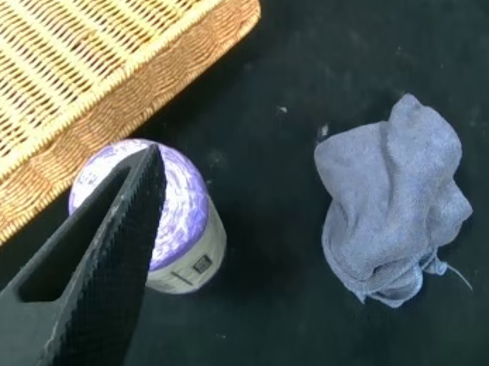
Query: Would you mind estimating how wide the grey cloth is?
(A) 7.9 in
(B) 5.4 in
(C) 3.7 in
(D) 2.6 in
Result: (C) 3.7 in
Query: What's the camera depth reading for the grey cloth?
(A) 7.9 in
(B) 11.2 in
(C) 5.5 in
Result: (B) 11.2 in
